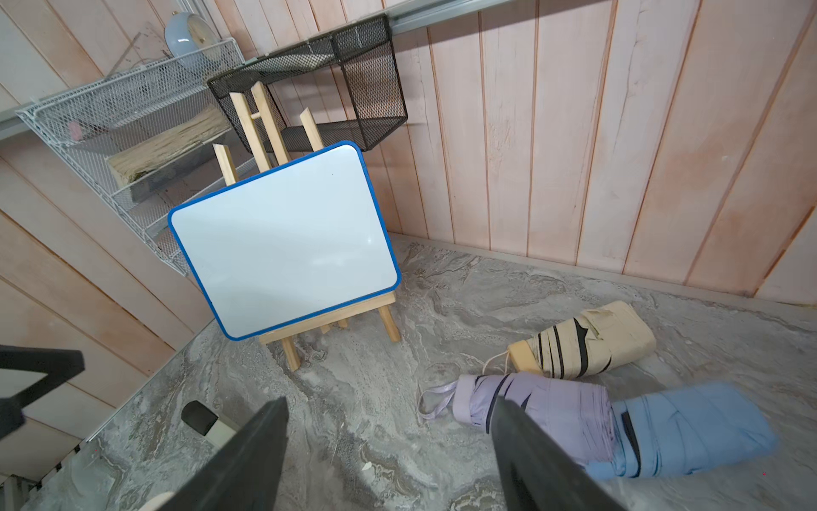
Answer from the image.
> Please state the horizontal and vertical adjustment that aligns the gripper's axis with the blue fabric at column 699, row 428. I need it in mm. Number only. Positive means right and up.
+281, -164
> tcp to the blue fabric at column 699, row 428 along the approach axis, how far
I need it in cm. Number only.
10.7
